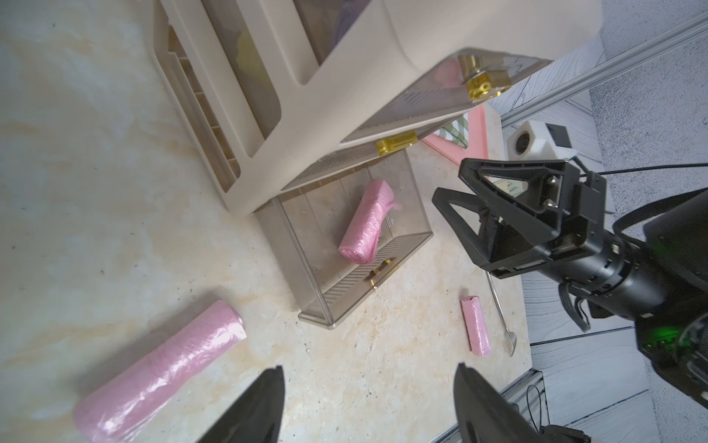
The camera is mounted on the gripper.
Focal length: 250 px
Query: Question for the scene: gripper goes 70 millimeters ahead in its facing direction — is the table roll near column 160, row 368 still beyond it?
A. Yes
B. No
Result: B. No
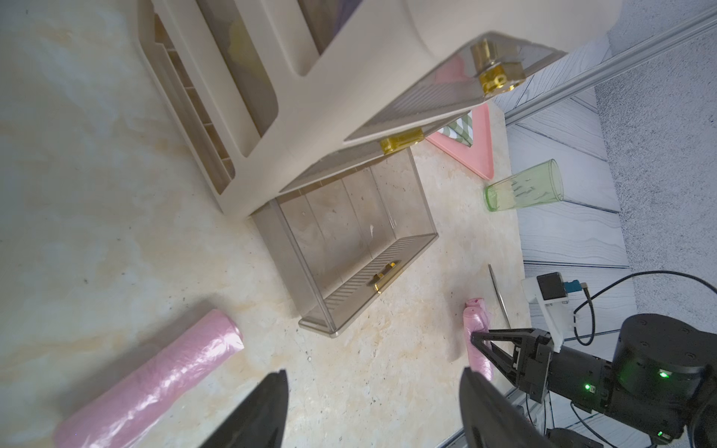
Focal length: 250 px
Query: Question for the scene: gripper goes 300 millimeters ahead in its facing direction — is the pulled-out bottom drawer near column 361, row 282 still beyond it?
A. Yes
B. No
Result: B. No
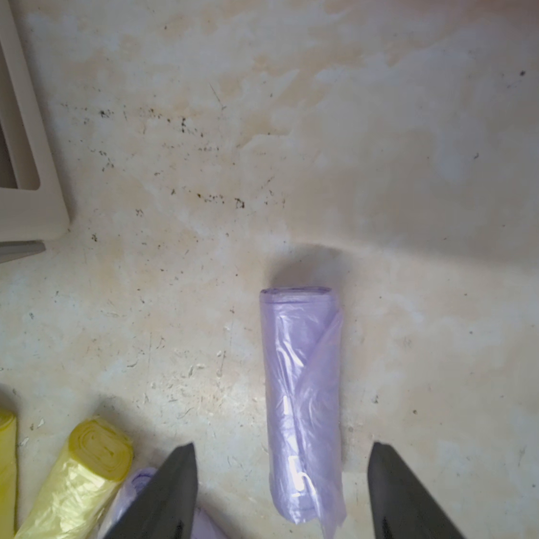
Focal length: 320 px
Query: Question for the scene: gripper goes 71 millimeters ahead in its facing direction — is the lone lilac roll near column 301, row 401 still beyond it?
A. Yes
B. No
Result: B. No
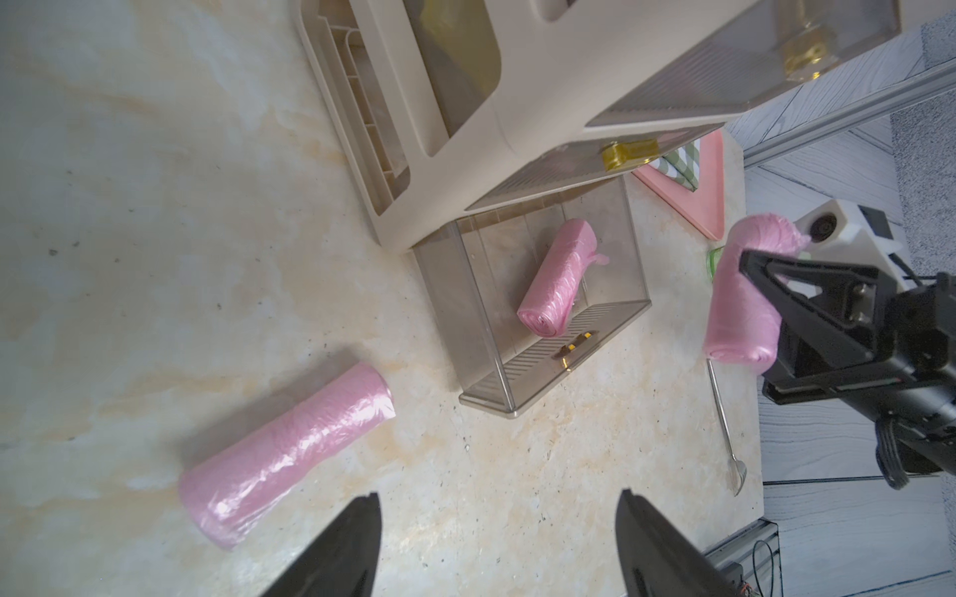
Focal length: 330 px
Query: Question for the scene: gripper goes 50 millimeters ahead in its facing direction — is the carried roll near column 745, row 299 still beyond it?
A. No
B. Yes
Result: B. Yes
